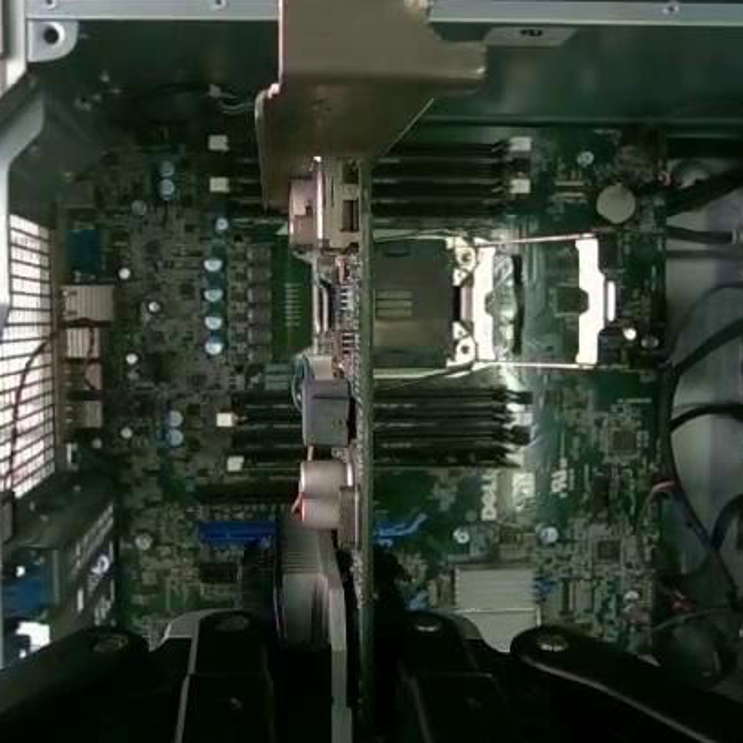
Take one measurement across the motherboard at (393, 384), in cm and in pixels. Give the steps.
Real size ≈ 29.9 cm
Opposite edges: (67, 379), (653, 389)
Size in pixels = √((653 − 67)² + (389 − 379)²) = 586 px
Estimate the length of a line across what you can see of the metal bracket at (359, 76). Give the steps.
Real size ≈ 2.4 cm
Opposite edges: (279, 73), (477, 82)
Size in pixels = √((477 − 279)² + (82 − 73)²) = 198 px
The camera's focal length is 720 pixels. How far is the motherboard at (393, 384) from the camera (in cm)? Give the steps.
Distance from the camera = focal length × real size ÷ size in pixels = 720 × 29.9 ÷ 586 = 36.7 cm
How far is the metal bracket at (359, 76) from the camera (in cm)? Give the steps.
Distance from the camera = focal length × real size ÷ size in pixels = 720 × 2.4 ÷ 198 = 8.7 cm
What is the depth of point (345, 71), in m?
0.08
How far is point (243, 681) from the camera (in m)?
0.09
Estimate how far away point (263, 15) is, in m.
0.21
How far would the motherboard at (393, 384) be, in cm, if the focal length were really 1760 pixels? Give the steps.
Distance from the camera = focal length × real size ÷ size in pixels = 1760 × 29.9 ÷ 586 = 89.8 cm
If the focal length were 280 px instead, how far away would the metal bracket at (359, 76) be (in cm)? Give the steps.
Distance from the camera = focal length × real size ÷ size in pixels = 280 × 2.4 ÷ 198 = 3.4 cm
